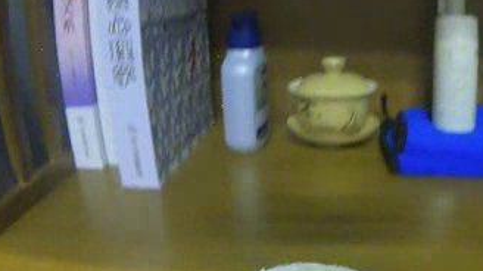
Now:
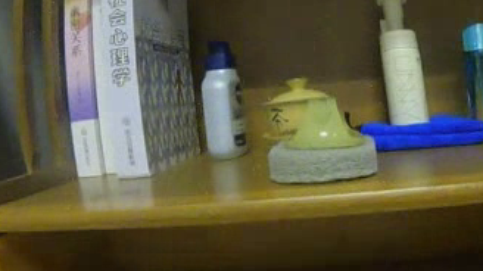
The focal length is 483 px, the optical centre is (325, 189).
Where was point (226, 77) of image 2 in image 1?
[250, 59]
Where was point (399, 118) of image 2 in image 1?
[444, 118]
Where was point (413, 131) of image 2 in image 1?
[459, 151]
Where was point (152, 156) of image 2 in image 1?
[162, 161]
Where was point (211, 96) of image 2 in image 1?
[232, 82]
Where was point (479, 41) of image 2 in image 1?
out of view
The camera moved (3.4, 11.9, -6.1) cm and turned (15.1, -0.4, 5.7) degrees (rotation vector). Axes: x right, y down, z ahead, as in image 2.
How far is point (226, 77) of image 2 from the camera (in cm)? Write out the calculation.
Match in image 1: (250, 59)
Lens distortion: too large to triangulate
Depth ≈ 46.7 cm
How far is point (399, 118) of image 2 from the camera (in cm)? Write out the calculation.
Match in image 1: (444, 118)
Lens distortion: too large to triangulate
Depth ≈ 51.4 cm
